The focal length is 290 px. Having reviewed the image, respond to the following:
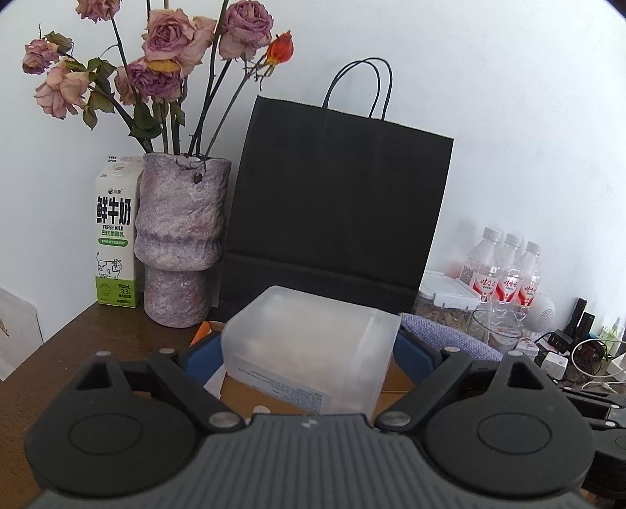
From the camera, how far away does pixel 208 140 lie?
1.322ft

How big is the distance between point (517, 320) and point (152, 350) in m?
0.616

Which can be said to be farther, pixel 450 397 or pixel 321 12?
pixel 321 12

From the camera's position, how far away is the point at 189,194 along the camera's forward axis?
1.057ft

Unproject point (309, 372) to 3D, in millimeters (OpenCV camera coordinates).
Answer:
(0, 46, 116)

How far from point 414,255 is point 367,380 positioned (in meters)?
0.264

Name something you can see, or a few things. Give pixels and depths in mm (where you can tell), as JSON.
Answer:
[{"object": "open cardboard box", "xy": [395, 382], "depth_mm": 332}, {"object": "frosted translucent plastic box", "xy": [313, 345]}]

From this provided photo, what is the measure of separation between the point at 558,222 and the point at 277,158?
58.4cm

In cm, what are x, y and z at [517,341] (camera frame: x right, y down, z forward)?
(34.7, 13.3, 38.8)

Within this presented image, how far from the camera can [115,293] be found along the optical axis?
37.9 cm

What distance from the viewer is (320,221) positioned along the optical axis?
0.346 metres

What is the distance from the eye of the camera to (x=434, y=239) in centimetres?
46.4

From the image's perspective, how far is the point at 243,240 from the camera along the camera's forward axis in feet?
1.144

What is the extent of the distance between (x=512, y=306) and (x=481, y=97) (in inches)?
15.11

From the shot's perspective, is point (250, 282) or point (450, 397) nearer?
point (450, 397)

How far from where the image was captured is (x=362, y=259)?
1.166 ft

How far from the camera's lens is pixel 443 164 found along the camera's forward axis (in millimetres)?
312

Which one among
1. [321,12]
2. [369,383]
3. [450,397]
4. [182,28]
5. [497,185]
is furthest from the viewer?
[497,185]
